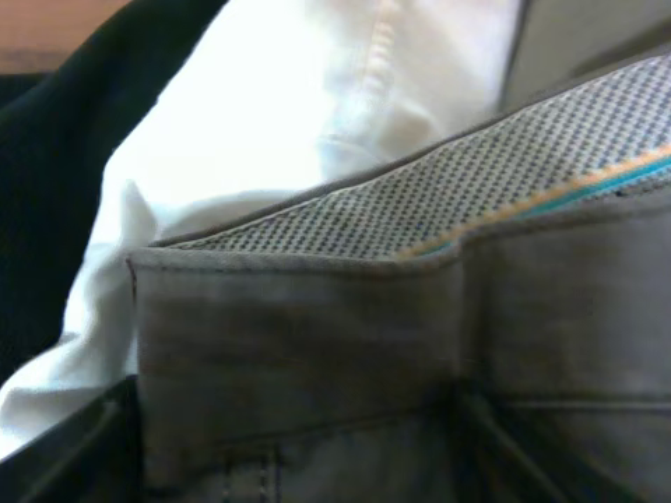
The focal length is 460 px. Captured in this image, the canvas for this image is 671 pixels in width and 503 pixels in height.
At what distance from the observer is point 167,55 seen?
0.342ft

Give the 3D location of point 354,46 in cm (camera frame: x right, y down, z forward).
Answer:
(0.4, -4.7, 10.4)

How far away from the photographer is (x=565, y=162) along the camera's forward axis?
8.2cm

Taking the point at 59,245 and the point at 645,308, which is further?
the point at 59,245

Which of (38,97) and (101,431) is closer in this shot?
(101,431)

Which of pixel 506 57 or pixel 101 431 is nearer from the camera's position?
pixel 101 431

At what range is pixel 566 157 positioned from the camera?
8.2 centimetres

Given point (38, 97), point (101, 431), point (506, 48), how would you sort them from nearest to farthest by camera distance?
point (101, 431) < point (38, 97) < point (506, 48)

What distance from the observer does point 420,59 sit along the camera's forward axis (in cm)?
10.8

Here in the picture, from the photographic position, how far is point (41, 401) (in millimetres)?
78

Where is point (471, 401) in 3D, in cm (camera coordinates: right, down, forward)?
(2.5, 2.8, 8.6)

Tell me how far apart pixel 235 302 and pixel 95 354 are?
0.109ft

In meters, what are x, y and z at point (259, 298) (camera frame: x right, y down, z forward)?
(-0.013, 0.008, 0.074)

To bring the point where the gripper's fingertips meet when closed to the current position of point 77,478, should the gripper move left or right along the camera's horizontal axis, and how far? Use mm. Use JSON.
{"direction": "left", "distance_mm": 30}

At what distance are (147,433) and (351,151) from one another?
0.231 feet

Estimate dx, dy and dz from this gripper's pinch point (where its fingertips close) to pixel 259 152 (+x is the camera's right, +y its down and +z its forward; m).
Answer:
(-0.009, -0.056, 0.005)

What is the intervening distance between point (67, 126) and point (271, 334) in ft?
0.221

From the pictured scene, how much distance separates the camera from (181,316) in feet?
0.230

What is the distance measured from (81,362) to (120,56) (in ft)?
0.224

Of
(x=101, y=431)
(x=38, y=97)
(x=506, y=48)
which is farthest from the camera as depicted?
(x=506, y=48)

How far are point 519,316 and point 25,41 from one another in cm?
13.2

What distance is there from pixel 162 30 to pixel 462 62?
0.072 m

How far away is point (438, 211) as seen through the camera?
3.38 inches

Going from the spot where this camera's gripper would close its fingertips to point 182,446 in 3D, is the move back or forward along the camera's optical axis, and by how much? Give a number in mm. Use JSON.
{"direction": "back", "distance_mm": 22}

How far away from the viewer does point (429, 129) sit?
0.352ft

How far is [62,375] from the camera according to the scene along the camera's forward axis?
7.9 cm

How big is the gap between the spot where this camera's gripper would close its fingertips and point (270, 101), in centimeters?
6.9
